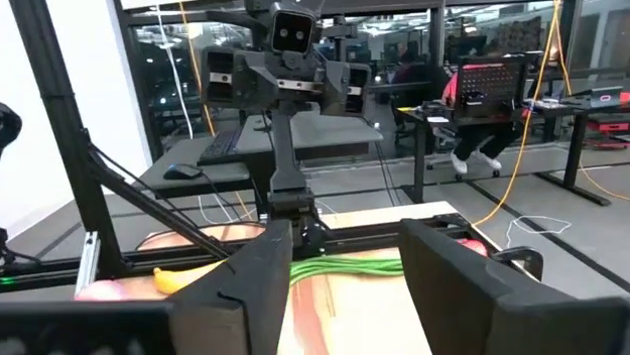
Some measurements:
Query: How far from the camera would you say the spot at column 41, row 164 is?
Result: About 283.7 centimetres from the camera.
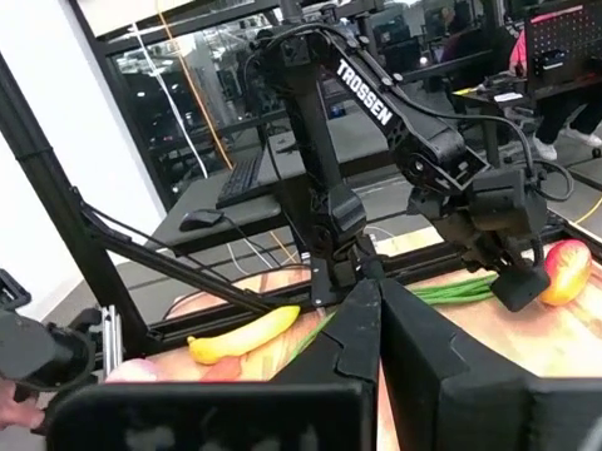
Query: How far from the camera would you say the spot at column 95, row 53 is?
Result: About 341.9 centimetres from the camera.
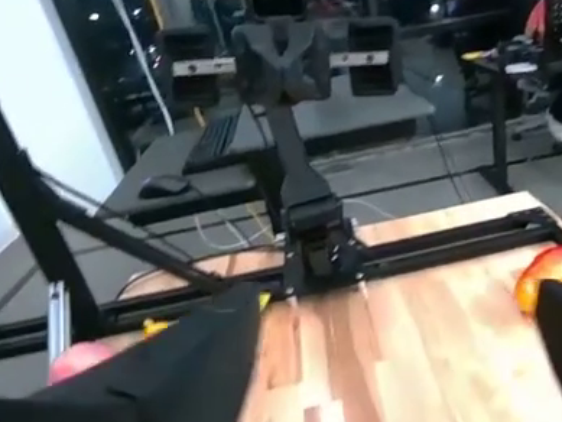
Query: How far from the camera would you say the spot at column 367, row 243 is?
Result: About 79.5 centimetres from the camera.
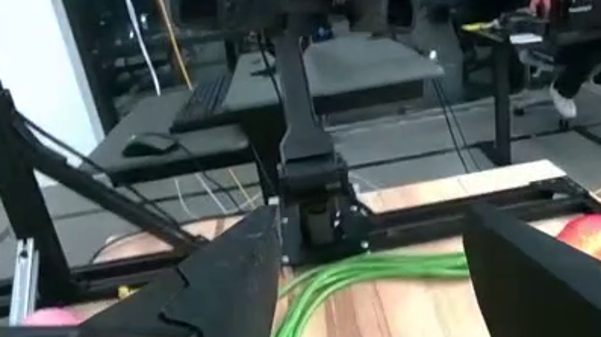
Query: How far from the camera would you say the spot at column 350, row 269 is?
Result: About 62.6 centimetres from the camera.
